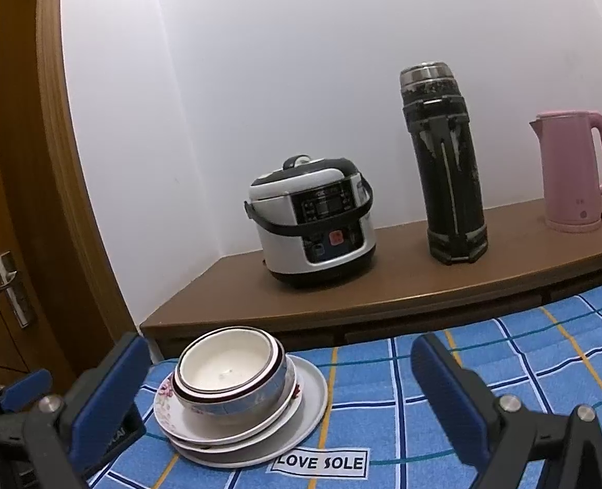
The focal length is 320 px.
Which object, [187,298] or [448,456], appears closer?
[448,456]

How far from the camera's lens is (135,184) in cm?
59.8

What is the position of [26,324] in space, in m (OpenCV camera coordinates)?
(-0.555, 0.163, 0.449)

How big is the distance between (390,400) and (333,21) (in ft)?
2.745

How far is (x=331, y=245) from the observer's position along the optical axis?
1.693 ft

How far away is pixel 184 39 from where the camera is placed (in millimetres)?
748

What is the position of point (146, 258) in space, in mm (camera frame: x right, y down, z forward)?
(-319, 28, 603)

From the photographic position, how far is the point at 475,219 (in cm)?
47.7

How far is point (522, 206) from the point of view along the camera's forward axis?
0.684 meters

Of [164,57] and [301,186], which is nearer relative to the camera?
[301,186]

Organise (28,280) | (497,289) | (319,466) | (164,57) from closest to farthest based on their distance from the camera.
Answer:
(319,466) < (497,289) < (28,280) < (164,57)

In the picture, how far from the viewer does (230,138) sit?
2.686ft

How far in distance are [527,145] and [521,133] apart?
0.116ft

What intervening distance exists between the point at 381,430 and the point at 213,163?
2.552ft

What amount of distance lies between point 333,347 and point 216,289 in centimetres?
32.2

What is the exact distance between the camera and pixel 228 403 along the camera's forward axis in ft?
0.853

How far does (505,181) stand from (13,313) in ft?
3.946

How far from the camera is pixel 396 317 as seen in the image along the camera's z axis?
45.2 cm

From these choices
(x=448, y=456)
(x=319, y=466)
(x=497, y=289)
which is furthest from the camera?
(x=497, y=289)

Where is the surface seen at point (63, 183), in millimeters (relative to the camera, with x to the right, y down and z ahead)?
(-390, -104, 412)

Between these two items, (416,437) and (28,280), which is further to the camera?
(28,280)

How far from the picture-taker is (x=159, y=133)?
2.283 ft

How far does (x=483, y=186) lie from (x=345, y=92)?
0.436 metres
